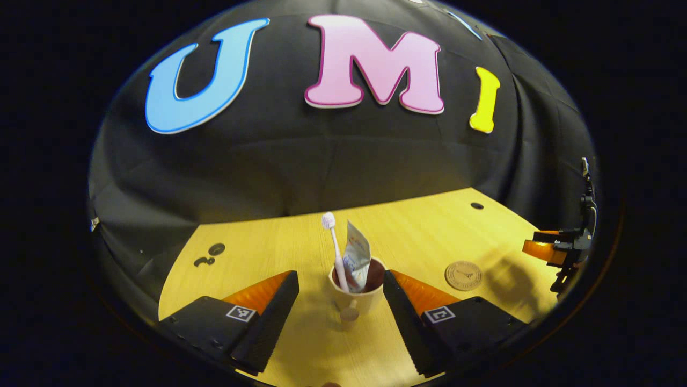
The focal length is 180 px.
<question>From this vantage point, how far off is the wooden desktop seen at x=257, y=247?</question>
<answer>The scene depth at the wooden desktop seen at x=257, y=247 is 368mm.</answer>
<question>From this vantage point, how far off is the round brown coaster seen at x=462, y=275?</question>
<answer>The scene depth at the round brown coaster seen at x=462, y=275 is 255mm.</answer>
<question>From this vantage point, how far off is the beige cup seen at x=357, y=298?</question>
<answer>The scene depth at the beige cup seen at x=357, y=298 is 171mm.</answer>
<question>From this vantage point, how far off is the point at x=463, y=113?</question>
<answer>The scene depth at the point at x=463, y=113 is 377mm.</answer>
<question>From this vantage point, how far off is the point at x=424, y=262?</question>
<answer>The scene depth at the point at x=424, y=262 is 312mm.</answer>
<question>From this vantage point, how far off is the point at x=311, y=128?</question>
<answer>The scene depth at the point at x=311, y=128 is 334mm.</answer>
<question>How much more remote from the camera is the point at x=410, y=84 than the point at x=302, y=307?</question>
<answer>Relative to the point at x=302, y=307, the point at x=410, y=84 is further back by 73mm.</answer>
